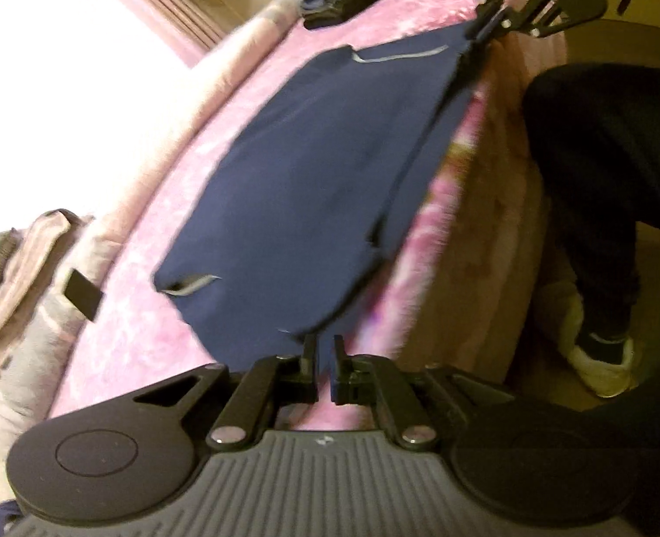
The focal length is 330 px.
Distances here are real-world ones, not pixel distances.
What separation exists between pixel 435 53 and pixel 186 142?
0.679 meters

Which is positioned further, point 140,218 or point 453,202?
point 140,218

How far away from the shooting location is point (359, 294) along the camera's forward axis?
197 mm

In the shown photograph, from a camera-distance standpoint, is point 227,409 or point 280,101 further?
point 280,101

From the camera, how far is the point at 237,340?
245 millimetres

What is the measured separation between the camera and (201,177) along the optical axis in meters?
0.546

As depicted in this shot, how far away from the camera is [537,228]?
32.6 cm

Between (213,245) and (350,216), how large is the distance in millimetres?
154

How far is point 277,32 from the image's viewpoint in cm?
85.0

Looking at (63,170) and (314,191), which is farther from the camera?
(63,170)

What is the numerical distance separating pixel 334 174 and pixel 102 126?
1834mm

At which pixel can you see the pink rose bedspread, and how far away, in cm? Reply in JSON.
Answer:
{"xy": [155, 333], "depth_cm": 36.0}

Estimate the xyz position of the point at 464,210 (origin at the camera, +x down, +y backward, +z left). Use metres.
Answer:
(-0.040, -0.209, -0.094)

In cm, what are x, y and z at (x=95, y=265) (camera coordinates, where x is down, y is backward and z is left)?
(-0.6, -63.3, 56.6)

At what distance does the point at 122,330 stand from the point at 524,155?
0.613m

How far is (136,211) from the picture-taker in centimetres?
68.5

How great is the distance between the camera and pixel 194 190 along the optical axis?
536mm

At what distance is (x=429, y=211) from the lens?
19.9 centimetres
